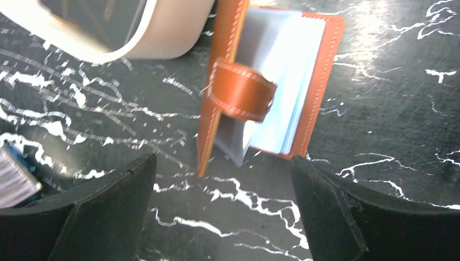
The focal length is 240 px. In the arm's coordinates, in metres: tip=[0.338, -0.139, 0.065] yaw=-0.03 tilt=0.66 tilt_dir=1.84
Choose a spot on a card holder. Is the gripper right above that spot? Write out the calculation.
Card holder: pixel (275, 43)
Going straight down, the gripper lands at: (235, 140)
Gap right in the image ≈ 0.029 m
Gap up in the image ≈ 0.074 m
Image right, in the arm's axes = (cos(yaw), sin(yaw)) = (cos(-0.03), sin(-0.03)) = (1.000, -0.030)
Image up, in the arm's axes = (-sin(yaw), cos(yaw)) = (0.030, 1.000)
Move = gap right × image right + gap up × image up = 0.029 × (1.000, -0.030) + 0.074 × (0.030, 1.000) = (0.031, 0.073) m
New position = tip + move = (0.338, -0.139) + (0.031, 0.073) = (0.369, -0.066) m
Distance to move = √(0.031² + 0.073²) = 0.079 m
Lined up (within 0.02 m)? 0.079 ≥ 0.02, so no
